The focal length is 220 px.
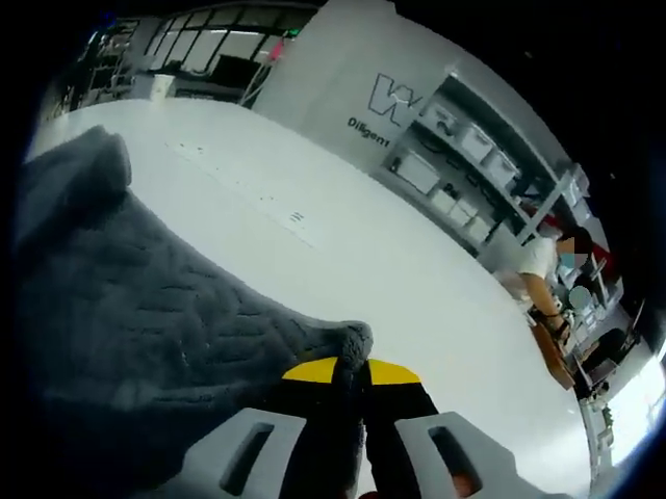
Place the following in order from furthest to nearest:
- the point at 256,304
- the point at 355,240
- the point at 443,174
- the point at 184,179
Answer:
1. the point at 443,174
2. the point at 355,240
3. the point at 184,179
4. the point at 256,304

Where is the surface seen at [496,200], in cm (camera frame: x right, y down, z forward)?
(181.9, -71.4, 211.3)

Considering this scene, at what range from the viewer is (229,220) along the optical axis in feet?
0.60

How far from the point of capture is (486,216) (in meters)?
2.25

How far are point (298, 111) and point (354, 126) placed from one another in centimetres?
67.4

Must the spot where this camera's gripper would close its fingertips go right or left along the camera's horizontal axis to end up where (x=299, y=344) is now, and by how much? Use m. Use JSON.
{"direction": "left", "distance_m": 0.038}

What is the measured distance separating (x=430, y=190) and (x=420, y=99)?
1067mm

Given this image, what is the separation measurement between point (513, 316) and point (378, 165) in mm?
1570

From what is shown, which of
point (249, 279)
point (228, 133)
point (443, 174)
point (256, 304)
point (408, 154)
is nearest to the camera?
point (256, 304)

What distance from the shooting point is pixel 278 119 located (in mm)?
2122

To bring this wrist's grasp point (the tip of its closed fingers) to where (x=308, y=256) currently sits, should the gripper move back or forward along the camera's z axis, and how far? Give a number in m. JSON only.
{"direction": "forward", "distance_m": 0.084}

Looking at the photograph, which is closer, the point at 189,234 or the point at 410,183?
the point at 189,234

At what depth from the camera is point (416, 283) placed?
30.2cm

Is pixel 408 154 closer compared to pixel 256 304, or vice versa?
pixel 256 304

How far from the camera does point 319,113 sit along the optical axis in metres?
2.09

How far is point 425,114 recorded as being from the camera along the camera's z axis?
5.000ft

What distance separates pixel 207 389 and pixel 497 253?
155.5cm

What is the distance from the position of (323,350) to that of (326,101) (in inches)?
103.73

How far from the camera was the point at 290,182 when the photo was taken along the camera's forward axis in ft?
1.07

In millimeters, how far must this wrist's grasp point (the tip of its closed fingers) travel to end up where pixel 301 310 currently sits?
56

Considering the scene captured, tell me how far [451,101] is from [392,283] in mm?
2500

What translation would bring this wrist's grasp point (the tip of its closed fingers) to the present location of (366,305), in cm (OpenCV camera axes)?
(0.9, -1.2, 7.8)

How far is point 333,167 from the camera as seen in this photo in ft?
1.82

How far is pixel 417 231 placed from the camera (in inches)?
21.03

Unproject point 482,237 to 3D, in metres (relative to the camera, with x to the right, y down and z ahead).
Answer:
(1.463, -0.235, 2.014)

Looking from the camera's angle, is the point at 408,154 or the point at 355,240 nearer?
the point at 355,240

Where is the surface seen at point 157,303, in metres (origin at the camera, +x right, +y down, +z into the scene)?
(-0.100, 0.023, 0.084)
